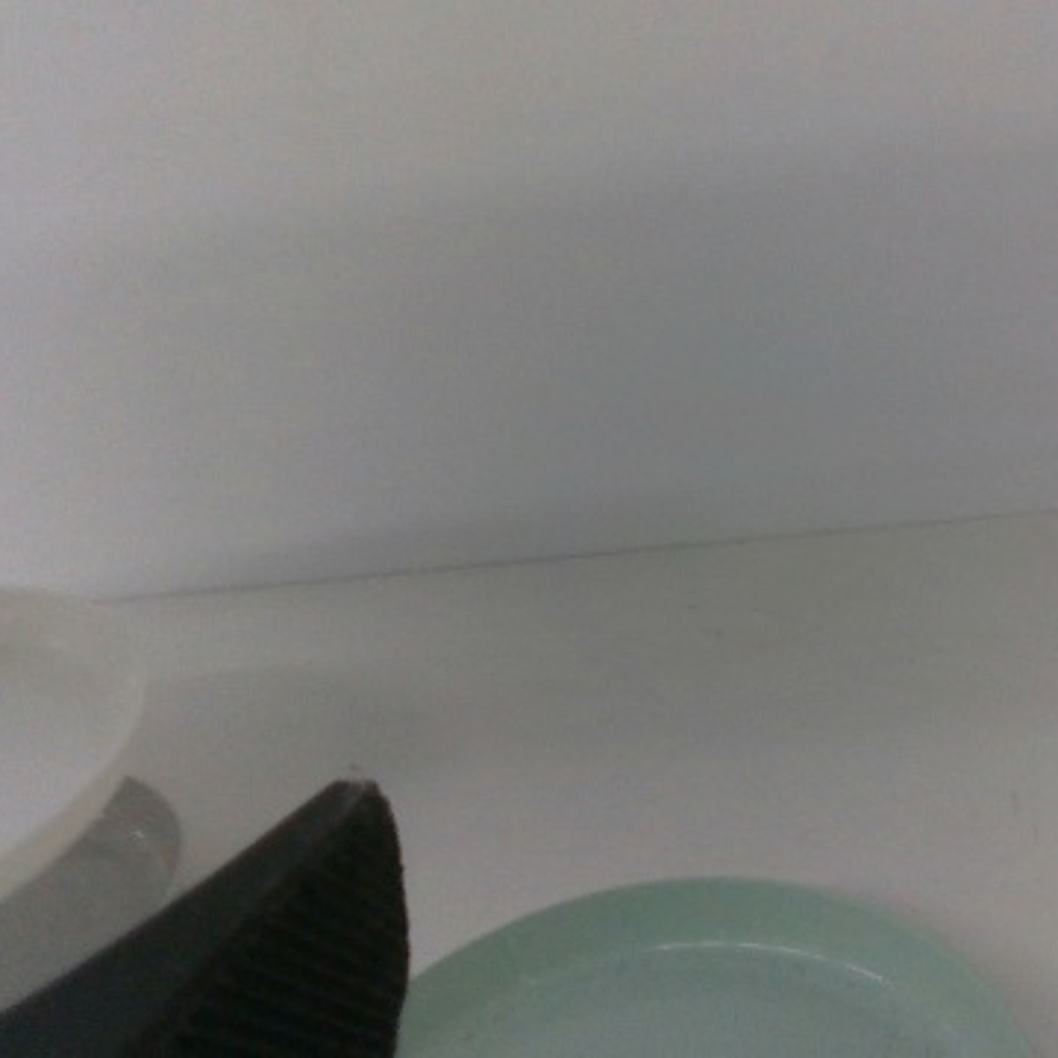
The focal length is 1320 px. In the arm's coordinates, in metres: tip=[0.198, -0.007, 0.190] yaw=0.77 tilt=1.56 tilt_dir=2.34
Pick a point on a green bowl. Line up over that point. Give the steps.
Green bowl: at (721, 985)
Where the gripper would land: below the image
Error right in the image ≈ -0.031 m
Error up in the image ≈ 0.206 m
Image right, in the arm's axes = (cos(yaw), sin(yaw)) = (cos(0.77), sin(0.77)) = (0.718, 0.696)
Image up, in the arm's axes = (-sin(yaw), cos(yaw)) = (-0.696, 0.718)
Move = error right × image right + error up × image up = -0.031 × (0.718, 0.696) + 0.206 × (-0.696, 0.718) = (-0.166, 0.126) m
New position = tip + move = (0.198, -0.007) + (-0.166, 0.126) = (0.032, 0.119) m
Distance to move = √((-0.166)² + 0.126²) = 0.208 m
Already lined up (within 0.02 m)? 0.208 ≥ 0.02, so no
